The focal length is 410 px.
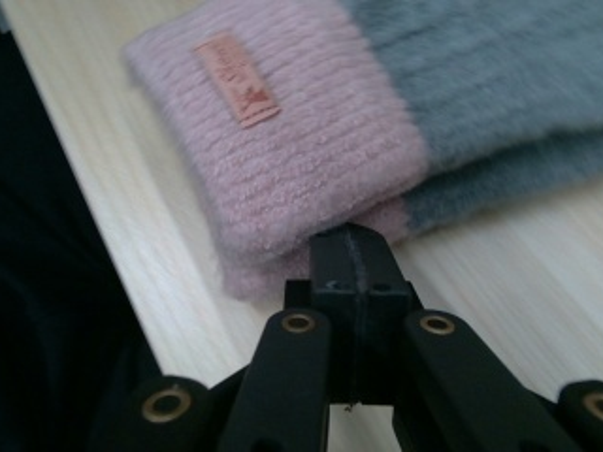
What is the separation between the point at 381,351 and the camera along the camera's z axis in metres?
0.074

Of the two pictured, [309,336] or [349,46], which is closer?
[309,336]

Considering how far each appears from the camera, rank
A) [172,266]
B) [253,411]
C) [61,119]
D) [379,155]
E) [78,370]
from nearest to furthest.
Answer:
[253,411] → [379,155] → [172,266] → [61,119] → [78,370]

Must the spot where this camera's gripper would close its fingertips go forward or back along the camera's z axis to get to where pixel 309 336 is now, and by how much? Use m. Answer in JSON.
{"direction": "back", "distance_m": 0.047}

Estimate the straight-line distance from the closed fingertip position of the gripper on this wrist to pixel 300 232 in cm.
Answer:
2.4

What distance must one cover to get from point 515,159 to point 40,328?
22.6cm

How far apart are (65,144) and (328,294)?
129 millimetres

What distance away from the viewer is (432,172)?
103mm

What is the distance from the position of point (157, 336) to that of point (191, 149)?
57 mm

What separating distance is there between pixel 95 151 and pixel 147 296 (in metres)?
0.060

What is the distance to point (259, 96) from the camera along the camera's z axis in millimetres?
105

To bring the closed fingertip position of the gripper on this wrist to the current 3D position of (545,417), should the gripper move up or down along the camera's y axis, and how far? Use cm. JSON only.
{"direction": "down", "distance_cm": 1.7}

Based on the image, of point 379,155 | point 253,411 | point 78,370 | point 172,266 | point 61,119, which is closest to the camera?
point 253,411

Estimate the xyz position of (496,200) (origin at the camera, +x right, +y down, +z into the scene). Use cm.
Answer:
(5.5, -0.7, 11.6)

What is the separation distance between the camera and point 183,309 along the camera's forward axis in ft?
0.406

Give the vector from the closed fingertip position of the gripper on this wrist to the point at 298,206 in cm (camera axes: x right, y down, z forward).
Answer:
(-1.0, -1.1, -1.3)

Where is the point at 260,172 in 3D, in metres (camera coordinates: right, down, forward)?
(-0.010, -0.013, 0.100)

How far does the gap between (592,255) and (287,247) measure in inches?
3.38

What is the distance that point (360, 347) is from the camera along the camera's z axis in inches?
2.92

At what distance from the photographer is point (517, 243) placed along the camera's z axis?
0.115 m

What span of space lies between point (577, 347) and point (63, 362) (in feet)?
0.719

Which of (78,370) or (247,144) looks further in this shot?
(78,370)

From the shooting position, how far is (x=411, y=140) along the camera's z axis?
0.099 metres

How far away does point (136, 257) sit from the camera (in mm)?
132

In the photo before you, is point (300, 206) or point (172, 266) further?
point (172, 266)

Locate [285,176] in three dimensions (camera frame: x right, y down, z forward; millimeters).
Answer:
(-4, -12, 100)

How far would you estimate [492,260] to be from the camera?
11.5cm
